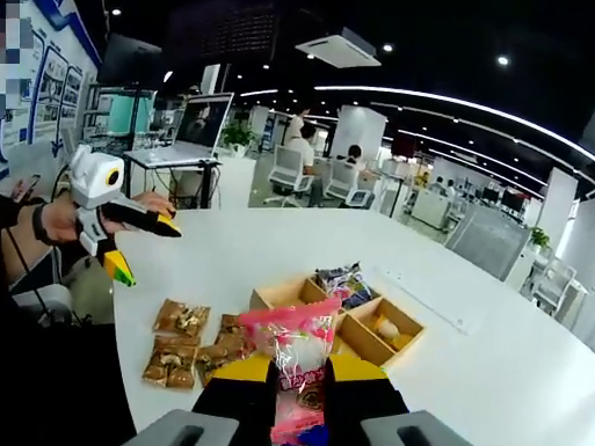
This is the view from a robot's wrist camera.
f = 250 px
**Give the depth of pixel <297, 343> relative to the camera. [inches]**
4.0 in

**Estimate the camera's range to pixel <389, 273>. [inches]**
23.1 in

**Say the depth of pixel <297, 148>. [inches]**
126.1 in

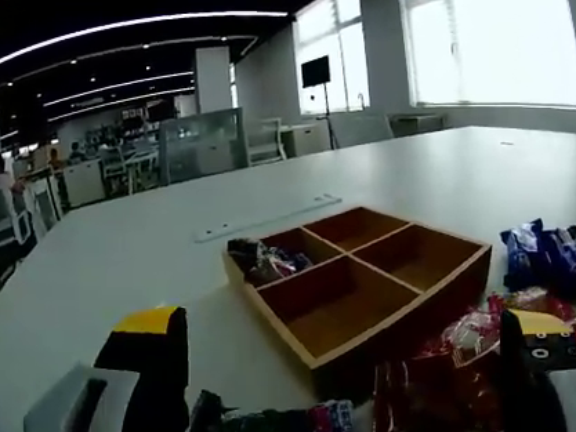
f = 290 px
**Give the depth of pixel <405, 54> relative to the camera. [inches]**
94.6 in

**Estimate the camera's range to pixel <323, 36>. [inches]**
138.5 in

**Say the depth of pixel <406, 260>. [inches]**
12.1 in

